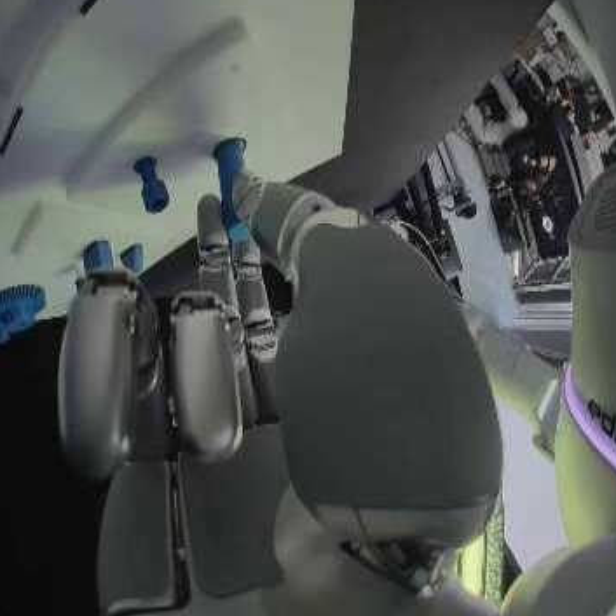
- the blue peg at [229, 171] depth estimate (cm): 11.4
- spatial distance the blue peg at [229, 171] to pixel [222, 152] (cm): 1.2
- depth reading for pixel [485, 121] (cm): 158.9
- pixel [117, 170] range from camera (cm): 8.7
